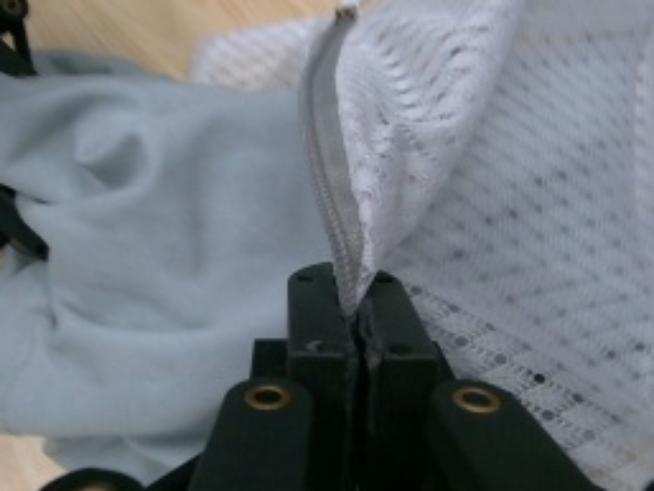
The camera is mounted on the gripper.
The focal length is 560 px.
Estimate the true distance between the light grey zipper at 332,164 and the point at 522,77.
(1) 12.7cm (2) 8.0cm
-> 2
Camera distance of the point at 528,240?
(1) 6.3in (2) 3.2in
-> 1
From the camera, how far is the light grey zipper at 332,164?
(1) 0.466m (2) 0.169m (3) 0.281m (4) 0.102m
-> 4
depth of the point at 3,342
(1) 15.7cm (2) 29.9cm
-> 1
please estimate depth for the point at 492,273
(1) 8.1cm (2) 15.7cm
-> 2
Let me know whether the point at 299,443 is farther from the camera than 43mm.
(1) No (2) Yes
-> 2
